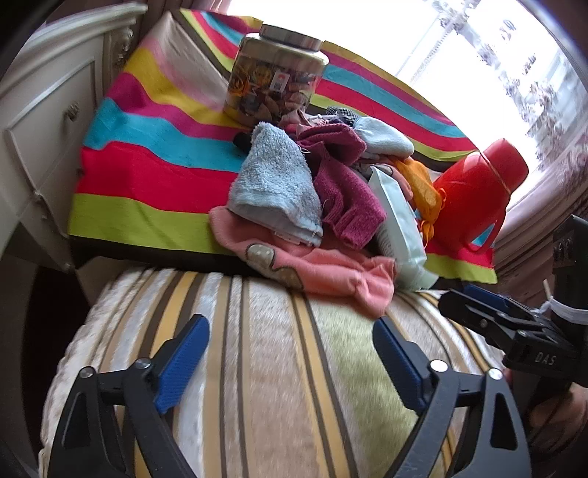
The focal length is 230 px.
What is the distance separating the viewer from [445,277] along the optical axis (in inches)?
11.93

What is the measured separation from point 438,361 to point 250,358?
9.4cm

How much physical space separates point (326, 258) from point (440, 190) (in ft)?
0.910

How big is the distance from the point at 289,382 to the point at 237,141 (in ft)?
0.884

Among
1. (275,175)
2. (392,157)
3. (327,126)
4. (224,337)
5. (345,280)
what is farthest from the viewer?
(392,157)

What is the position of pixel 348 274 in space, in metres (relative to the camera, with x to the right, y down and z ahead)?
(0.043, 0.015, 0.162)

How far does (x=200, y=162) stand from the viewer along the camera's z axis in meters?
0.240

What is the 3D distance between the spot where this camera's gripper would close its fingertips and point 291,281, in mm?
39

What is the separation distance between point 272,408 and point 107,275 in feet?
0.655

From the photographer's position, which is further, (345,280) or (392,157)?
(392,157)

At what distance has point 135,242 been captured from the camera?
6.62 inches

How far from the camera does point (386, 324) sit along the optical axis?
10.1 cm

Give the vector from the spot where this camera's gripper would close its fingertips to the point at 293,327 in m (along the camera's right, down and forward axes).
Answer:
(0.003, 0.012, 0.008)

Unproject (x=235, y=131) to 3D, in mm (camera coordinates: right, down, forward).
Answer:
(-81, -179, 296)

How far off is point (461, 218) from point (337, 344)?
317 mm

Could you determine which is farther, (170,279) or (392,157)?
(392,157)

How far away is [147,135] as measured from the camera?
0.200m

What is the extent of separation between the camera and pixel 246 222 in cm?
19.8

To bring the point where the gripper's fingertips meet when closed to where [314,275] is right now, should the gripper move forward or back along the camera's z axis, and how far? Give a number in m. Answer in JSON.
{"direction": "forward", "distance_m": 0.030}

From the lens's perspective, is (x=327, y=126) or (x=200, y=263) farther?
(x=327, y=126)

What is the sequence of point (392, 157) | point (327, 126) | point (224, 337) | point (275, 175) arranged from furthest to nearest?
point (392, 157) → point (327, 126) → point (275, 175) → point (224, 337)

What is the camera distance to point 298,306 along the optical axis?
15.5cm

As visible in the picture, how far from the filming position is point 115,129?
175 millimetres

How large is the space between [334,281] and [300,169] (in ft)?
0.363

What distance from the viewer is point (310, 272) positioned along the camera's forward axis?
16.1 centimetres

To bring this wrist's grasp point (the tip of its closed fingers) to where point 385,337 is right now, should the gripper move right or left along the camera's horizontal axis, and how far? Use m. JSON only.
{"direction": "right", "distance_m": 0.046}

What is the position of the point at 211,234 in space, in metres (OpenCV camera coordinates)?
(-0.072, -0.017, 0.200)
